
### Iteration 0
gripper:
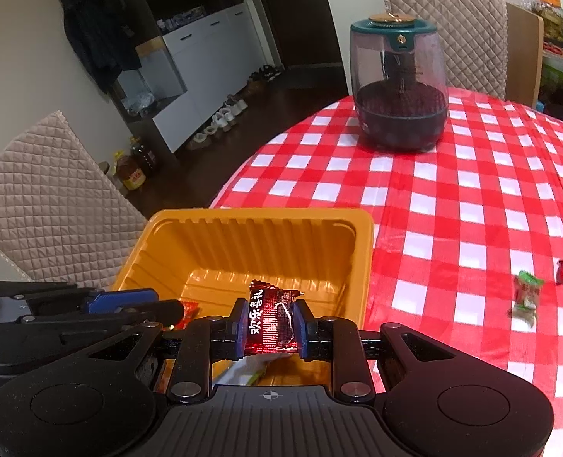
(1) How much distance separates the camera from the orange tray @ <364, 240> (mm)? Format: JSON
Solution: {"estimate_mm": 198}
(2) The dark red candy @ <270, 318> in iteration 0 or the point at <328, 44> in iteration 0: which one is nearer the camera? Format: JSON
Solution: {"estimate": "dark red candy @ <270, 318> in iteration 0"}
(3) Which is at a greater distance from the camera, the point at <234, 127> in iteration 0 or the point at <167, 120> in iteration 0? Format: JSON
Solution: {"estimate": "point at <234, 127> in iteration 0"}

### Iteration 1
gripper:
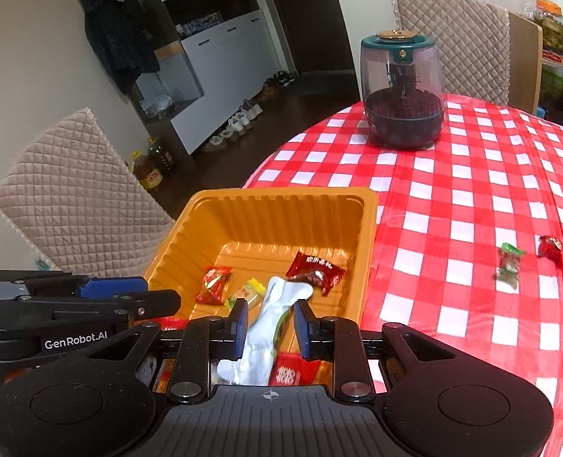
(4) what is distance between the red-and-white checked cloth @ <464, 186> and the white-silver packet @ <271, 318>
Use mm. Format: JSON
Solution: {"estimate_mm": 293}
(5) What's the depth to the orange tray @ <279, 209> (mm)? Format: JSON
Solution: {"estimate_mm": 312}
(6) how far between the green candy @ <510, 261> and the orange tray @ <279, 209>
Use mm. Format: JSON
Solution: {"estimate_mm": 256}
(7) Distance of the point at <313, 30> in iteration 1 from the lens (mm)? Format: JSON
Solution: {"estimate_mm": 2469}
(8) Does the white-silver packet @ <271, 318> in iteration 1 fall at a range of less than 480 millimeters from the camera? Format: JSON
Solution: {"estimate": true}
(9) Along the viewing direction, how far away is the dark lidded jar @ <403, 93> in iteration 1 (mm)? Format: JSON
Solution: {"estimate_mm": 330}
